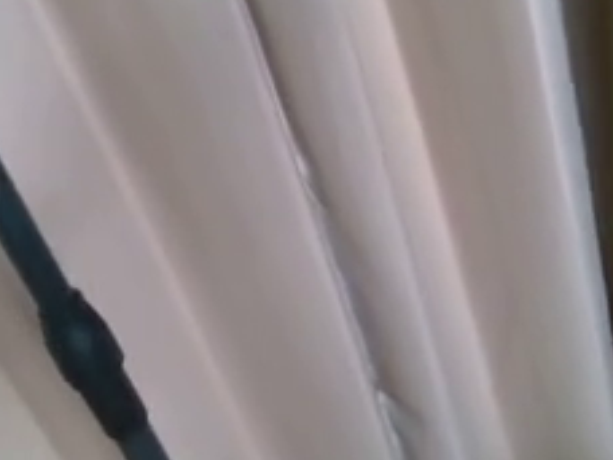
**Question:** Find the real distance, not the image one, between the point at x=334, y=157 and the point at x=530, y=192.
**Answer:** 18.7 centimeters

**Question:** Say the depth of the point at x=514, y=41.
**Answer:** 63.6 centimeters

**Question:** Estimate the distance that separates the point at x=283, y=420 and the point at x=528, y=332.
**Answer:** 24.3 centimeters

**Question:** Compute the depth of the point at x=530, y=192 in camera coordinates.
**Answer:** 72.6 centimeters

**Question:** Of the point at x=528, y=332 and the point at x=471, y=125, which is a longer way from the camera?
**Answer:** the point at x=528, y=332

